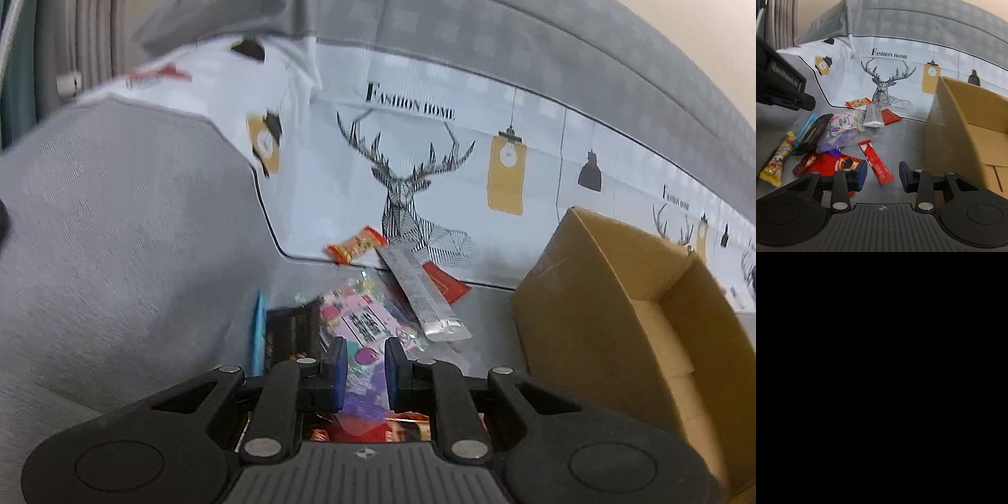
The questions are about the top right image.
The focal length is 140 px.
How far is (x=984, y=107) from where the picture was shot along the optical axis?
0.955ft

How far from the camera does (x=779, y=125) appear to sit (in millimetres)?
231

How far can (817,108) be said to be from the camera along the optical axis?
0.335 meters

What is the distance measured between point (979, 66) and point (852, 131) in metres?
0.519

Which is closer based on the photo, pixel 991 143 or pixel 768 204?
pixel 768 204

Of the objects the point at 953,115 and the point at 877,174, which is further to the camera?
the point at 877,174

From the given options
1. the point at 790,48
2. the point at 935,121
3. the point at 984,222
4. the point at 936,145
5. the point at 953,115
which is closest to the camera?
the point at 984,222

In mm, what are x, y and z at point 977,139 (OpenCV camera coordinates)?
(224, 30, 285)

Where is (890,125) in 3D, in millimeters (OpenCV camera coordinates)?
(21, 0, 343)

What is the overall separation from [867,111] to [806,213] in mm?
299

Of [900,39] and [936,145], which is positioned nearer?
[936,145]

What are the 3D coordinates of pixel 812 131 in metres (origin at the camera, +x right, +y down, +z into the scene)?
(-0.137, 0.011, 0.265)

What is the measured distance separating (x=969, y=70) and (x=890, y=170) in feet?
1.519

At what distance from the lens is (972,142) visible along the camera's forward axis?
0.382ft

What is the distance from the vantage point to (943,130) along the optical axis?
0.670 feet

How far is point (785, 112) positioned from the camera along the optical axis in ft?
0.784

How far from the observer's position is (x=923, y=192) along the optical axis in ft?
0.217

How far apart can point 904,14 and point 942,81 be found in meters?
0.379

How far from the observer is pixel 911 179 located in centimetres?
9.1

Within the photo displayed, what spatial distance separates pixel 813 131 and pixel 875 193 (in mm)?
164

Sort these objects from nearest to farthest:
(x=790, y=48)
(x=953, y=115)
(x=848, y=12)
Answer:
1. (x=953, y=115)
2. (x=790, y=48)
3. (x=848, y=12)

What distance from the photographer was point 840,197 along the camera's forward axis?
0.203 feet

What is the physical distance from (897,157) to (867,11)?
1.792ft
